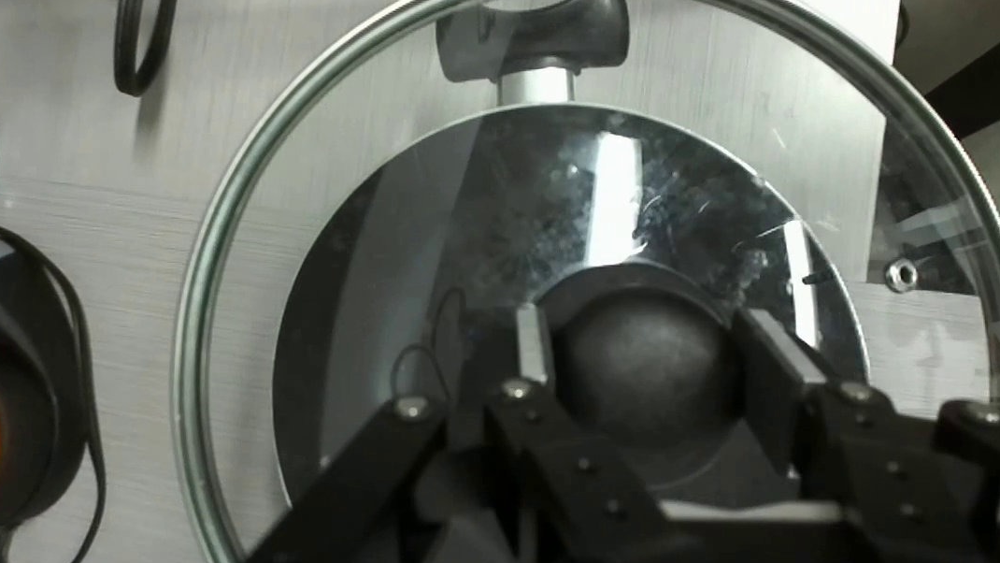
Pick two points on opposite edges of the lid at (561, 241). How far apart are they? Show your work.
True size ≈ 24.9 cm
Edges: (182, 295), (980, 182)
Size in the image = √((980 - 182)² + (295 - 182)²) = 806 px
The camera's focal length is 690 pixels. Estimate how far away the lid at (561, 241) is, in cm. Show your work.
Depth = focal length · true size / size in the image = 690 · 24.9 / 806 = 21.3 cm
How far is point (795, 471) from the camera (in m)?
0.138
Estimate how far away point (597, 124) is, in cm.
21.8
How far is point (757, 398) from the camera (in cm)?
15.4
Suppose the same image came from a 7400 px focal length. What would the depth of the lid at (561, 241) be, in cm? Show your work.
Depth = focal length · true size / size in the image = 7400 · 24.9 / 806 = 228.6 cm
